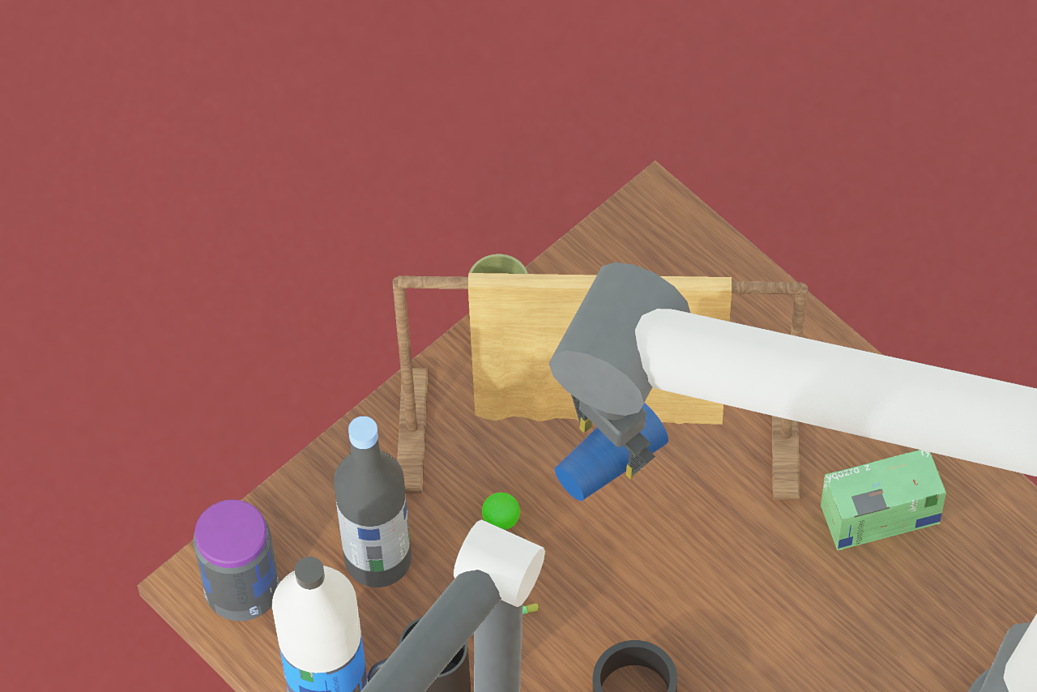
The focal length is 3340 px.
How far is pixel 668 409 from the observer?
374.6cm

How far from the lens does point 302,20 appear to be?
5.182m

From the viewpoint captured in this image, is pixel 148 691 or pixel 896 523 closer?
pixel 896 523

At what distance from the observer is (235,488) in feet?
15.659

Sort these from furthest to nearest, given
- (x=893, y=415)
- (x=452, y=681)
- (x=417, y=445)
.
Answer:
(x=417, y=445), (x=452, y=681), (x=893, y=415)

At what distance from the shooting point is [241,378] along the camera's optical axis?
486.3cm

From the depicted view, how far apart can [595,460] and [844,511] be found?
1.093 feet

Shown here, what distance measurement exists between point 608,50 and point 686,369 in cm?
195.2

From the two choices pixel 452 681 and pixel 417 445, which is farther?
pixel 417 445

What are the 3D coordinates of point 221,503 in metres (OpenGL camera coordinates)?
(-0.323, -0.172, -3.638)

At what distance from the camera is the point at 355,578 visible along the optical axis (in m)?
3.747

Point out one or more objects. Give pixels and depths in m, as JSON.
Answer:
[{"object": "jar", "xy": [236, 560], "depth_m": 3.603}]

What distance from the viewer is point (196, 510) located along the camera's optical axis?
475.5 centimetres

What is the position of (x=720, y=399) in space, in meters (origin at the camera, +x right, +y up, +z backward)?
(0.197, -0.053, -3.256)

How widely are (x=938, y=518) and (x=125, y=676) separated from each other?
4.474 ft

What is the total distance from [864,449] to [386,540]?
0.575 metres

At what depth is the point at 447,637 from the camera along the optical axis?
300.4 cm

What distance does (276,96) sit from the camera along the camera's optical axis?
5.111 meters
